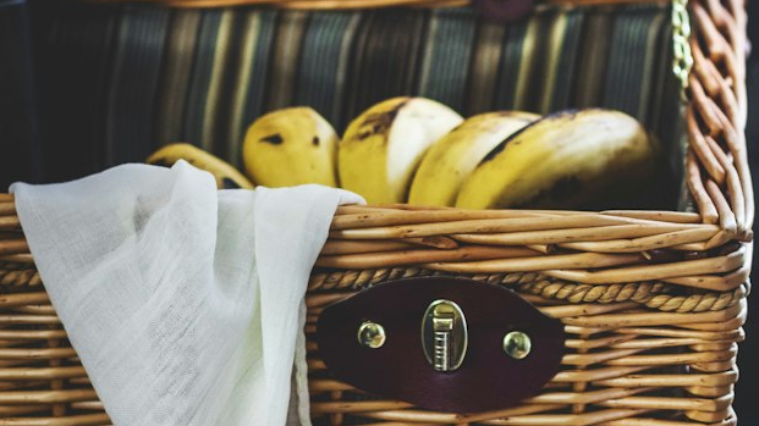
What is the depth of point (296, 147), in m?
1.30
